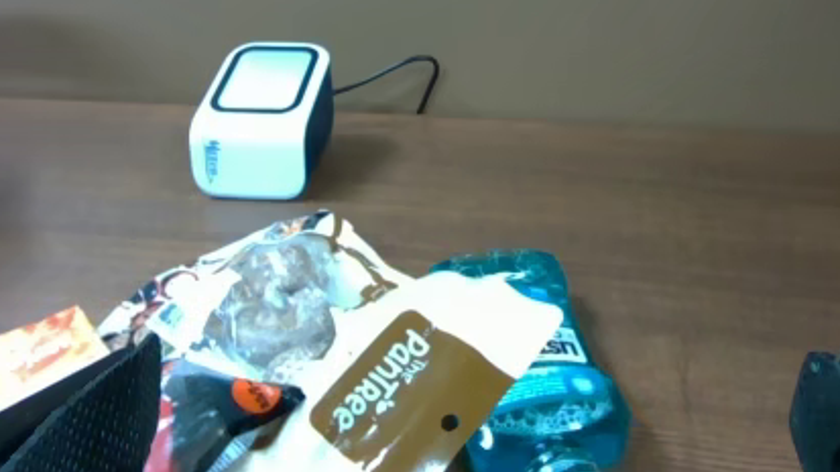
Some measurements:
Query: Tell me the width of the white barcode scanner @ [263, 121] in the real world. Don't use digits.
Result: Eleven centimetres.
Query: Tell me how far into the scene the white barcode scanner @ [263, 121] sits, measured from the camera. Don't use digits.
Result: Forty-eight centimetres.
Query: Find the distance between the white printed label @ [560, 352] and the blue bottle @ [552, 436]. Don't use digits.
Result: Four centimetres.
